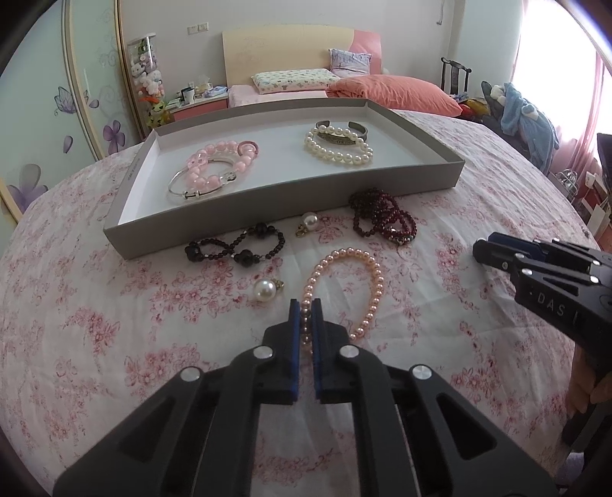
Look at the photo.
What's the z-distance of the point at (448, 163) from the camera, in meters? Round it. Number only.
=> 0.18
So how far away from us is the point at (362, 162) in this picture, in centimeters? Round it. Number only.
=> 22
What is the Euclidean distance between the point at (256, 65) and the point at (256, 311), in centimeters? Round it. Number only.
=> 214
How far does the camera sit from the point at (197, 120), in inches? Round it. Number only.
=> 10
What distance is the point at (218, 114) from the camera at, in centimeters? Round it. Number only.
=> 27
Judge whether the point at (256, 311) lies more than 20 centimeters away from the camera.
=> No
